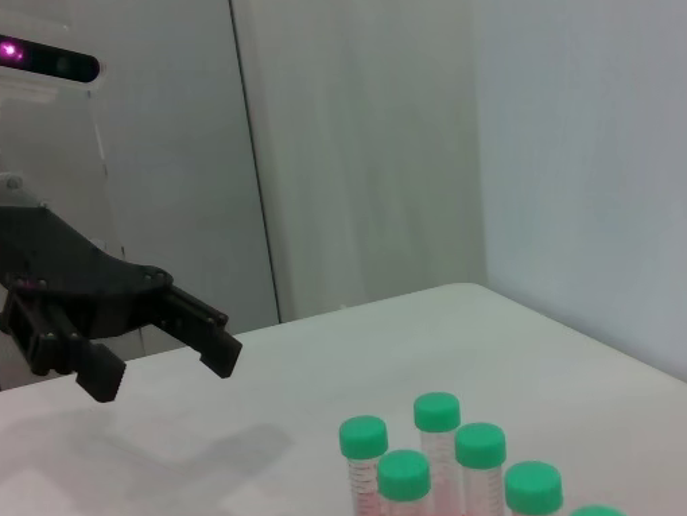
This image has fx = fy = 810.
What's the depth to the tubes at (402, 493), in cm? About 36.8 centimetres
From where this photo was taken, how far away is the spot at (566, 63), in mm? About 674 millimetres
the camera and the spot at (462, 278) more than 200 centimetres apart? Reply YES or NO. NO
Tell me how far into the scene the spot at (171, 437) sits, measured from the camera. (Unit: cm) About 62.7 centimetres
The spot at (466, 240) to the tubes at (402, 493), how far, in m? About 0.882 metres
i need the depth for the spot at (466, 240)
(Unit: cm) About 122.5 centimetres
